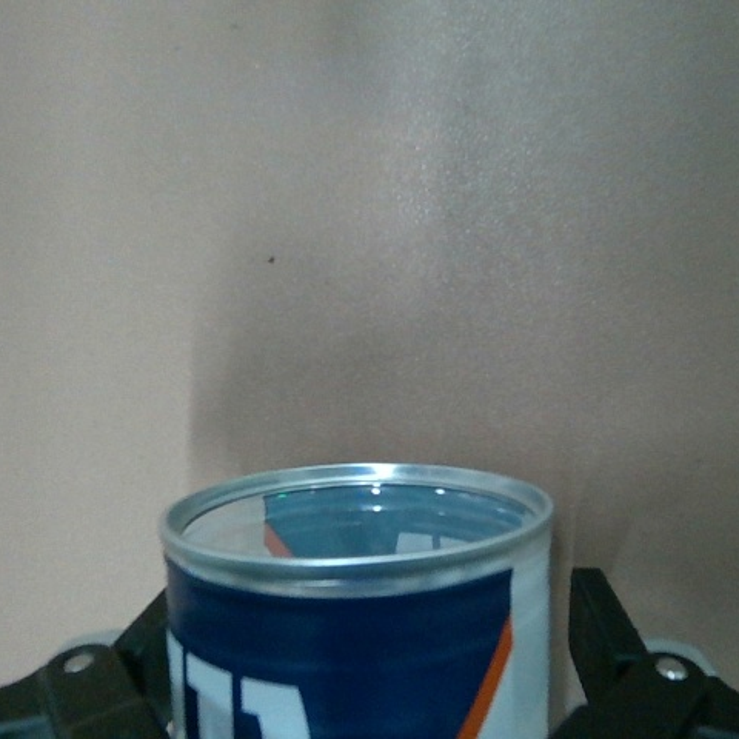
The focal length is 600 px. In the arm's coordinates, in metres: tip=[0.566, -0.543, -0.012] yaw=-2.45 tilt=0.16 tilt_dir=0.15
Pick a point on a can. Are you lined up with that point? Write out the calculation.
Can: at (357, 601)
Going straight down, the gripper lands at: (395, 601)
Offset right in the picture ≈ 0.011 m, ignoring height (the point only appears left of the landing spot because of the viewpoint)
Offset up in the picture ≈ 0.030 m
Picture right, in the arm's axes = (cos(yaw), sin(yaw)) = (cos(-2.45), sin(-2.45)) = (-0.770, -0.638)
Picture up, in the arm's axes = (-sin(yaw), cos(yaw)) = (0.638, -0.770)
Move = offset right * picture right + offset up * picture up = 0.011 * (-0.770, -0.638) + 0.030 * (0.638, -0.770) = (0.011, -0.030) m
Goal = tip + move = (0.566, -0.543) + (0.011, -0.030) = (0.577, -0.573) m
Length of the move = sqrt(0.011^2 + (-0.030)^2) = 0.032 m
Lined up (within 0.02 m)? 0.032 >= 0.02, so no
